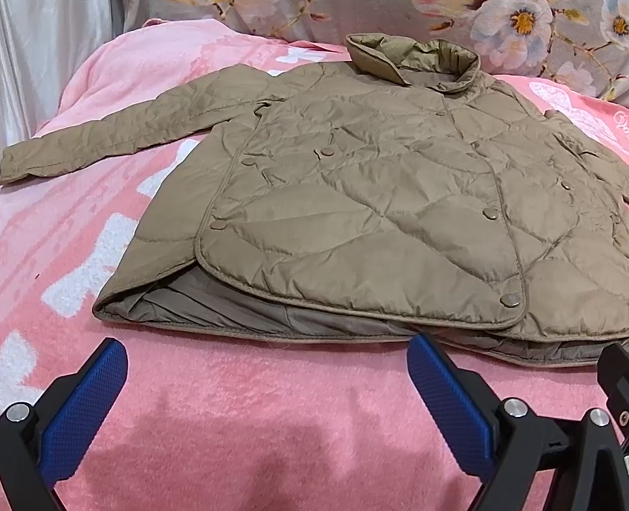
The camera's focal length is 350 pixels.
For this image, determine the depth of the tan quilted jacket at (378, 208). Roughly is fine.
25 cm

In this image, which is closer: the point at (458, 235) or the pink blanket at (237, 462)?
the pink blanket at (237, 462)

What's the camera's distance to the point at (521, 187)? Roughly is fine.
27 cm

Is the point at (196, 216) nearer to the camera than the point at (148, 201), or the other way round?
the point at (196, 216)

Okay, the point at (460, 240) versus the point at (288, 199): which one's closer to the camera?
the point at (460, 240)

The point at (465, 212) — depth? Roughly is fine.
24 cm

